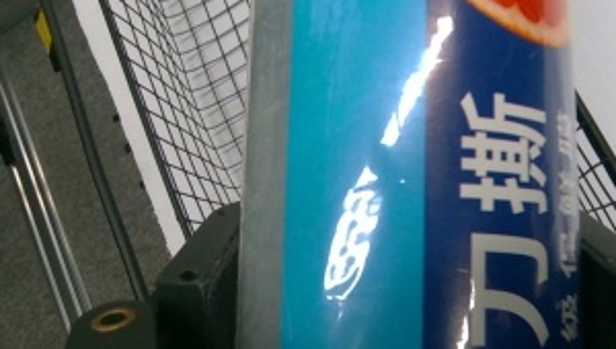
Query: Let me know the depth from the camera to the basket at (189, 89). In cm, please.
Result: Its depth is about 27.7 centimeters.
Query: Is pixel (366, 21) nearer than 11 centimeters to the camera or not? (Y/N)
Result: Y
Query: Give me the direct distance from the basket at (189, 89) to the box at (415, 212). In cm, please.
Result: Close to 24.2 centimeters.
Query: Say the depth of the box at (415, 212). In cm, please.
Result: About 5.7 centimeters from the camera.
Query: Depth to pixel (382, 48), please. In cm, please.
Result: Somewhere near 6.1 centimeters.
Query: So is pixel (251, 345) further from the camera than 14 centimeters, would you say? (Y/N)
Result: N
